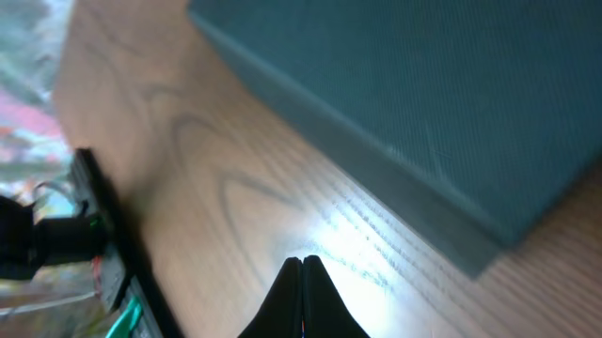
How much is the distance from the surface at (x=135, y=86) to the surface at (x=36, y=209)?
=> About 206 mm.
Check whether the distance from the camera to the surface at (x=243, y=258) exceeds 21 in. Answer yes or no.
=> no
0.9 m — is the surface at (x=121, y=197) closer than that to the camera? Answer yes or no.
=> yes
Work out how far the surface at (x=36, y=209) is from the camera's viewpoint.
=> The depth is 387 mm.
